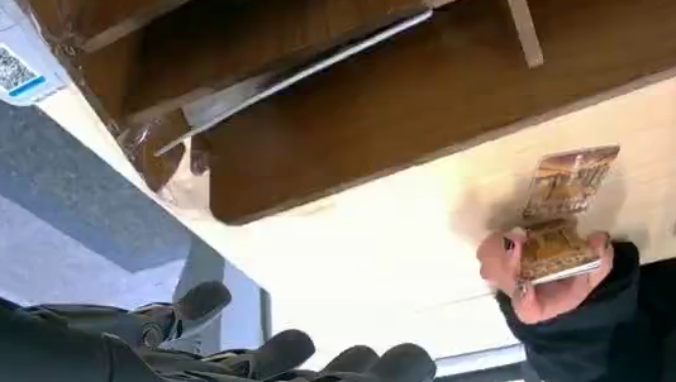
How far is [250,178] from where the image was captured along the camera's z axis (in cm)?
16.0

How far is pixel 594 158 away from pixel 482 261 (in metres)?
0.130

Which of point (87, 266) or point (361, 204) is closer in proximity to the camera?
point (361, 204)

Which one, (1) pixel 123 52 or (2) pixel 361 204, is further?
(2) pixel 361 204

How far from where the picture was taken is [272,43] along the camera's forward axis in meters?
0.139

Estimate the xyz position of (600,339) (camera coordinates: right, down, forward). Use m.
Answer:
(0.256, 0.146, 0.553)

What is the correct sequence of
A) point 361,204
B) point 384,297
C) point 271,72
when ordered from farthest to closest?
1. point 384,297
2. point 361,204
3. point 271,72

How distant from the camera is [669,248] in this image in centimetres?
54.8

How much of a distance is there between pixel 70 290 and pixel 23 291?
0.185 m

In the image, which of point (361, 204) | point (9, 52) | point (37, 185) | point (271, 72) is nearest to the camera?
point (271, 72)

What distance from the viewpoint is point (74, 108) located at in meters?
0.295

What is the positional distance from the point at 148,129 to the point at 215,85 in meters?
0.027

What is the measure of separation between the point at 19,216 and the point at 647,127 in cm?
172.2

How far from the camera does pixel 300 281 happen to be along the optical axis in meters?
0.515

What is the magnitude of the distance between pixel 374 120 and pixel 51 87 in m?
0.173

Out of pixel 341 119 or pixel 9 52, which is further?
pixel 9 52

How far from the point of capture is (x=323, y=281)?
0.521 m

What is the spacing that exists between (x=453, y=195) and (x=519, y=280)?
0.094m

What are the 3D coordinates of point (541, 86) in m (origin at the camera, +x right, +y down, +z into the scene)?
(0.048, -0.025, 0.137)

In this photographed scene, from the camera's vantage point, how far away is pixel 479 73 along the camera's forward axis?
0.146 m

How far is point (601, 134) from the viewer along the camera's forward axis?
38.3cm

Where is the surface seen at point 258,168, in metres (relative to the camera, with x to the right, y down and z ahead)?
(-0.024, -0.006, 0.161)

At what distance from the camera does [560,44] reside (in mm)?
140
